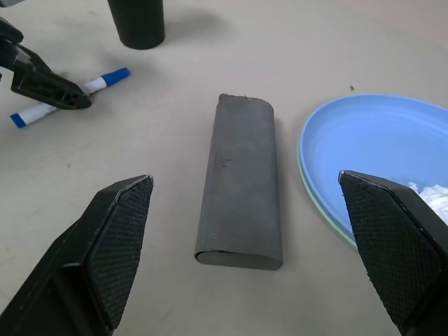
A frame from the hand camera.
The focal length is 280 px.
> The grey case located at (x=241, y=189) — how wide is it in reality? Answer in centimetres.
5.8 cm
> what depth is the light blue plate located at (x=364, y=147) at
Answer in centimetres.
26.1 cm
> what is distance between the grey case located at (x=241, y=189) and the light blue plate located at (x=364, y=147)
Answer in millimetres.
132 mm
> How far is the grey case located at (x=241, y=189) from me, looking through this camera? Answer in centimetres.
21.9 cm
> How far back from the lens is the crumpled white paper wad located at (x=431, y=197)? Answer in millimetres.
212 mm
